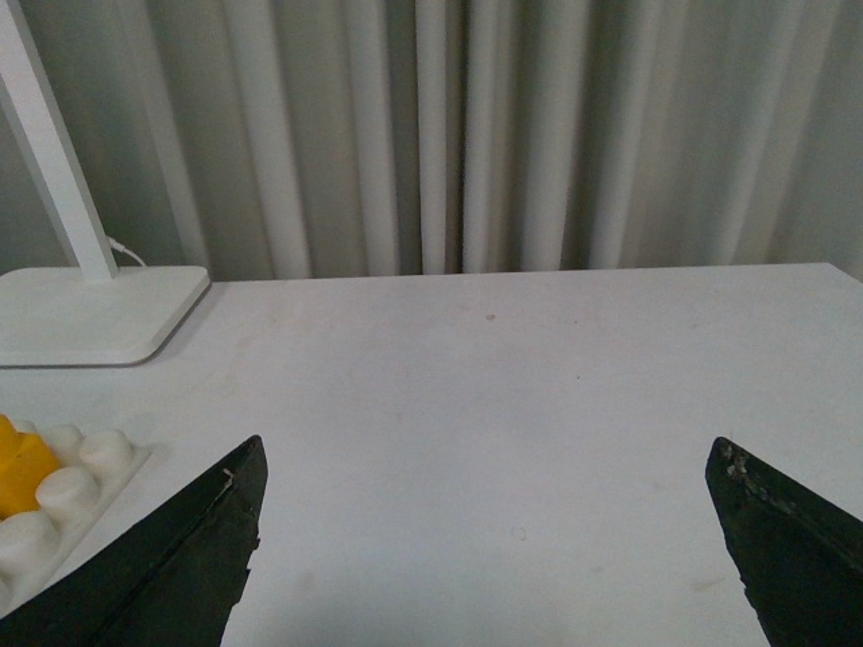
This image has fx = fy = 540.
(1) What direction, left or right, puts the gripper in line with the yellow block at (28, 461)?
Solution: left
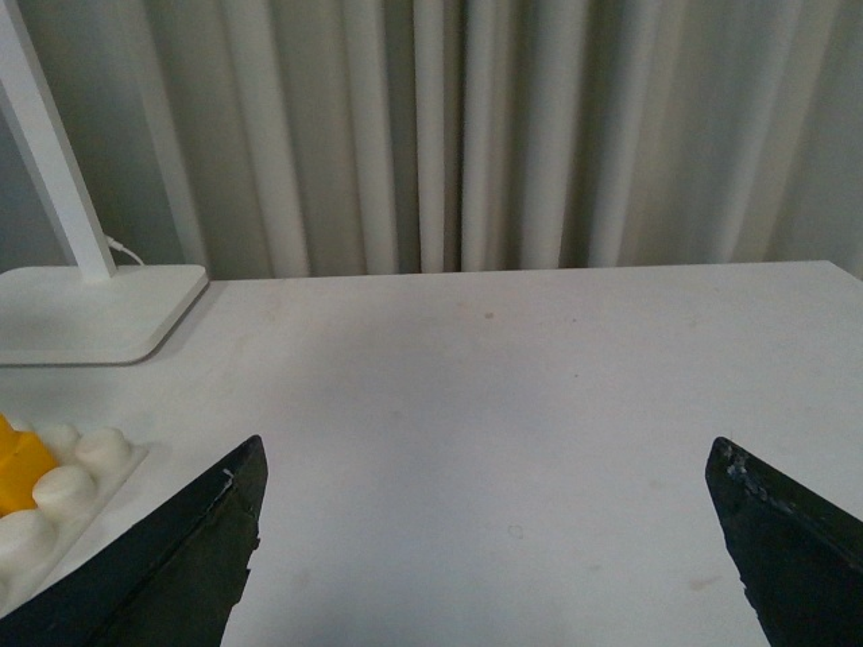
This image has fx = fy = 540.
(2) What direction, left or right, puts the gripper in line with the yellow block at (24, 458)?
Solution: left
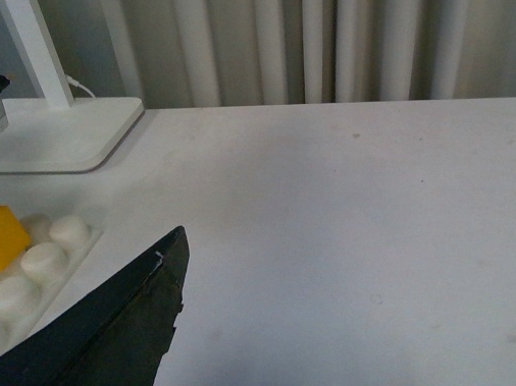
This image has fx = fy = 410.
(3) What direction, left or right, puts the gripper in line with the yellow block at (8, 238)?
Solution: left
